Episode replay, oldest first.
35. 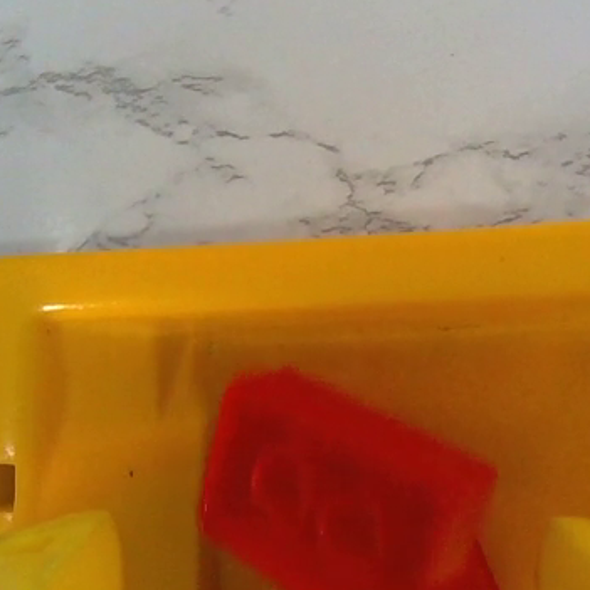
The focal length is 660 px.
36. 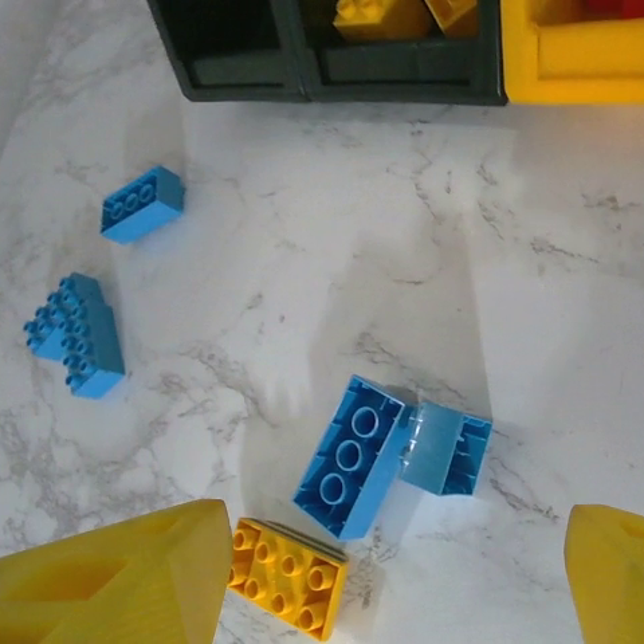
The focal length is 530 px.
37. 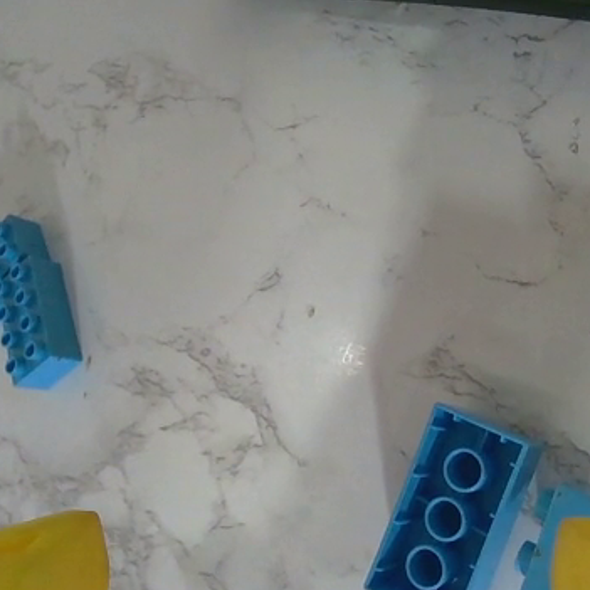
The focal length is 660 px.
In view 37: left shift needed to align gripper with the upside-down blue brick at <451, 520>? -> no
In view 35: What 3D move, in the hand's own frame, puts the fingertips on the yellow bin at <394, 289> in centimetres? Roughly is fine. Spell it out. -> right: one centimetre, up: three centimetres, forward: one centimetre
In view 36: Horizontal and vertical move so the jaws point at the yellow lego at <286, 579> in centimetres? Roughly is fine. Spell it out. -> left: five centimetres, down: twelve centimetres
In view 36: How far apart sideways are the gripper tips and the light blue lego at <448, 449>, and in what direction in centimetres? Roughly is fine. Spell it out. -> right: two centimetres
